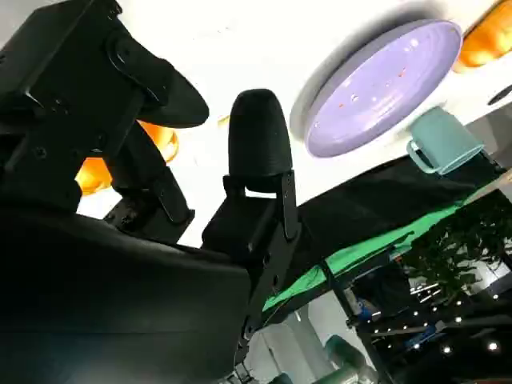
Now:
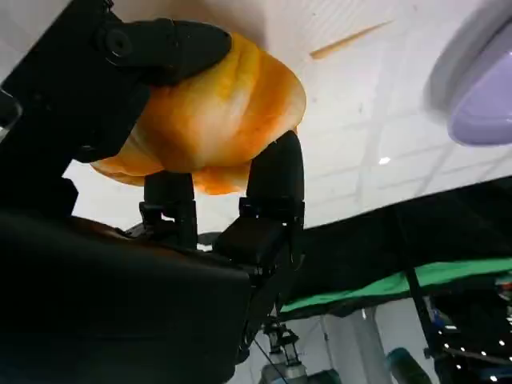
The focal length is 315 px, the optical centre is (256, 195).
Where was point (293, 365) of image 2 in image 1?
[246, 382]
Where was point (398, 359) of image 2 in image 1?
[334, 345]
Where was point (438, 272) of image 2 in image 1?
[344, 257]
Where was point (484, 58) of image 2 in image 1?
[314, 111]
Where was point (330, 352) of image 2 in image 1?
[276, 361]
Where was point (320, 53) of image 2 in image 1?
[224, 119]
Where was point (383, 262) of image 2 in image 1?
[301, 260]
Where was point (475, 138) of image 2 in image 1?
[329, 152]
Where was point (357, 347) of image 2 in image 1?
[299, 349]
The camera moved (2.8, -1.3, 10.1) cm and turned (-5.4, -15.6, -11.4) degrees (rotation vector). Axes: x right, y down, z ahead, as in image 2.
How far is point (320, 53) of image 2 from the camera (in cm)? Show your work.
In image 1: (224, 119)
Lens distortion: small
Without the rotation = (224, 119) rotated by (5.4, 15.6, 11.4) degrees = (330, 89)
Parallax in y = 89 - 53 = 36 px
Pixels from centre = 89 - 195 = -106 px
Depth = (focal length · move down - pixels from centre · move ahead) / parallax = (315 · (-1.3) - (-106) · 10.1) / 36 = (-409.5 - (-1070.6)) / 36 = 661.1 / 36 = 18.4 cm
